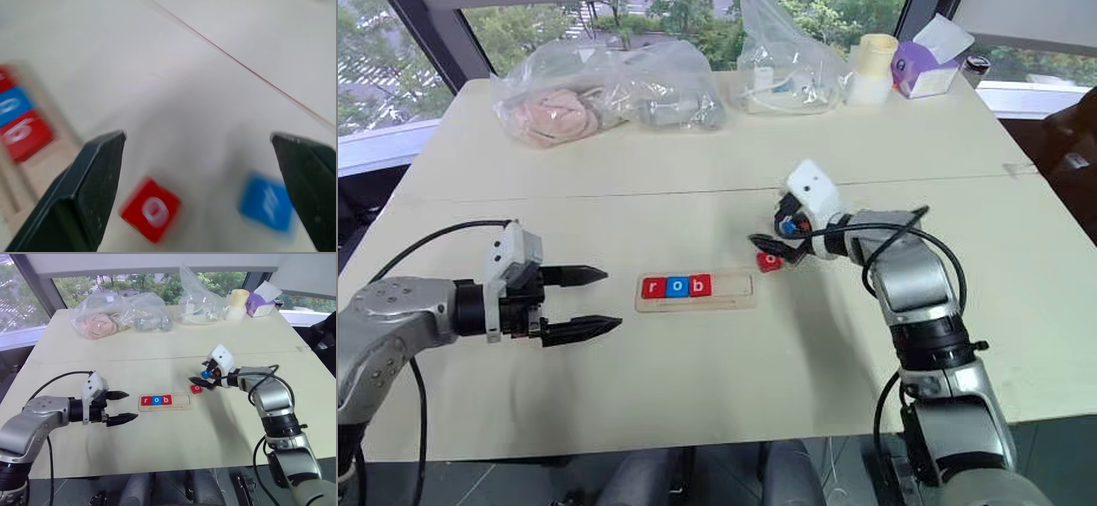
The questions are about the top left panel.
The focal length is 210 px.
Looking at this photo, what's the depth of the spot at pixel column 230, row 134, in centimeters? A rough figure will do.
15 centimeters
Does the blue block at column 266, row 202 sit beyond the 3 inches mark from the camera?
yes
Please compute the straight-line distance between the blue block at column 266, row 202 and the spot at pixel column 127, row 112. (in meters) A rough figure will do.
0.11 meters
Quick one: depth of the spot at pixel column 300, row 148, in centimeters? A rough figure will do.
8 centimeters
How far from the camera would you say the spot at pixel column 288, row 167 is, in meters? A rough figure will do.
0.09 meters
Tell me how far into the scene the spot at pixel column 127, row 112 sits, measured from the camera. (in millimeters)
165 millimeters
